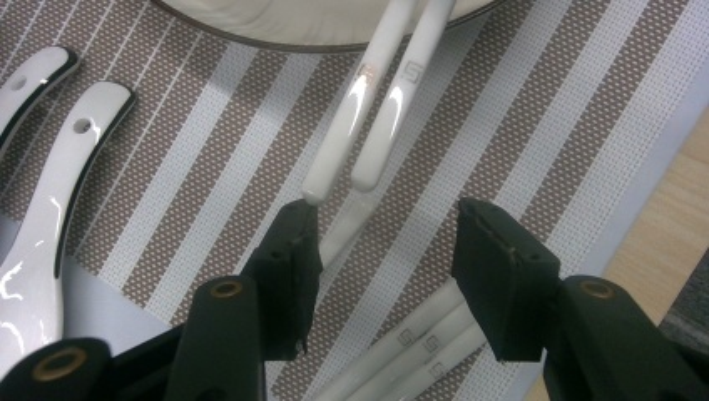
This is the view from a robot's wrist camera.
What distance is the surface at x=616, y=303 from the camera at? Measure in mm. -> The surface at x=616, y=303 sits about 62 mm away.
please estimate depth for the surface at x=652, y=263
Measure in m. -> Depth: 0.143 m.
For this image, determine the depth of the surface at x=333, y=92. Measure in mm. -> Around 133 mm.
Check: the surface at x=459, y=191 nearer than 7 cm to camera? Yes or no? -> No
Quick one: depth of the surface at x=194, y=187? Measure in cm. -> I'd say 13.6 cm.
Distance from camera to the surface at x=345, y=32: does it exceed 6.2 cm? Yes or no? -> Yes
